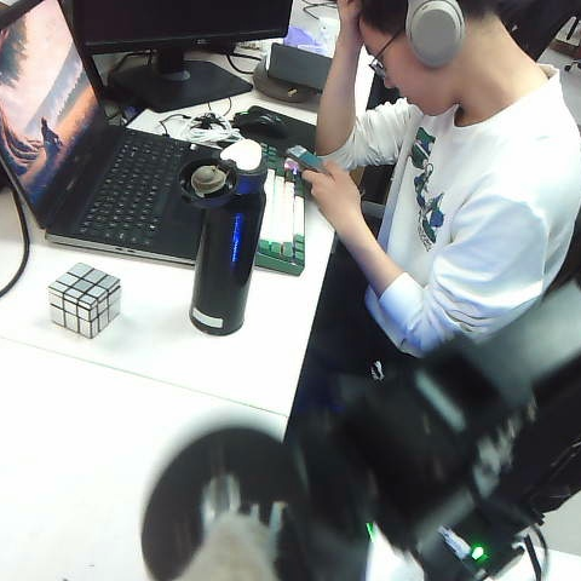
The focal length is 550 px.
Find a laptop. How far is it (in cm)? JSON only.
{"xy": [91, 145], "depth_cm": 97.4}
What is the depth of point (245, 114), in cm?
125.9
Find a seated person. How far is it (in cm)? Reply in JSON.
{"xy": [465, 206], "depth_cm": 84.3}
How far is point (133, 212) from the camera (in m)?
0.866
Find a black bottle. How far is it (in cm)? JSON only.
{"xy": [225, 248], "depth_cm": 65.0}
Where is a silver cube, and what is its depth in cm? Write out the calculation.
Position in the image: (84, 299)
Edge pixels: (49, 284), (118, 315)
Span in pixels = √((118 - 49)² + (315 - 284)²) = 76 px
True span ≈ 8.9 cm
Depth = focal length × true span / span in pixels = 550 × 8.9 / 76 = 64.4 cm
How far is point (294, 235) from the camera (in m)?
0.929
